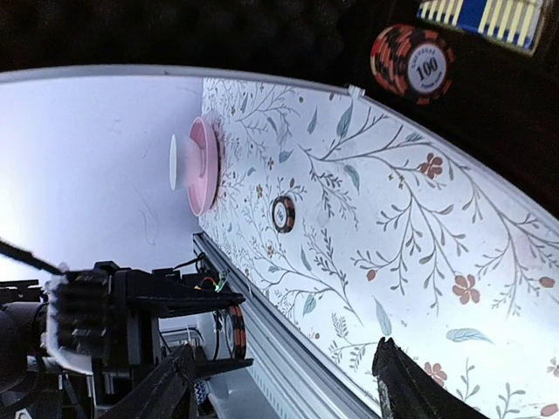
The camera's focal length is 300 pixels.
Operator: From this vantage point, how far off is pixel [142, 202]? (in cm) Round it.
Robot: Approximately 69 cm.
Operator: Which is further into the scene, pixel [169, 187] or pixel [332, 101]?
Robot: Pixel [169, 187].
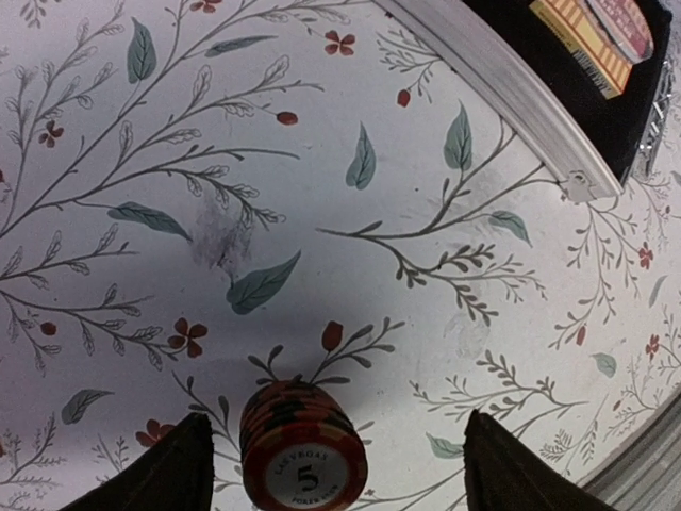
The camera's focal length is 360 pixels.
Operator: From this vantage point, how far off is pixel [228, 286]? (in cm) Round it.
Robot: Approximately 13 cm.
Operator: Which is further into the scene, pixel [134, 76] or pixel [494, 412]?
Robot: Pixel [494, 412].
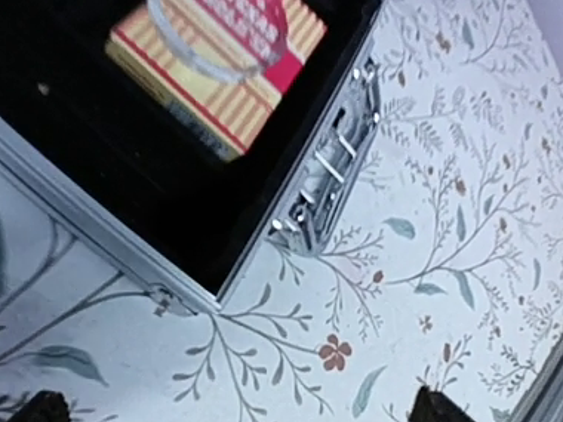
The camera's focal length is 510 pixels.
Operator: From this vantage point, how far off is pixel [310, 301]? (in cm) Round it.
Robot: Approximately 22 cm.
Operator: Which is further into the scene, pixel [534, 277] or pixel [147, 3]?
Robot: Pixel [534, 277].
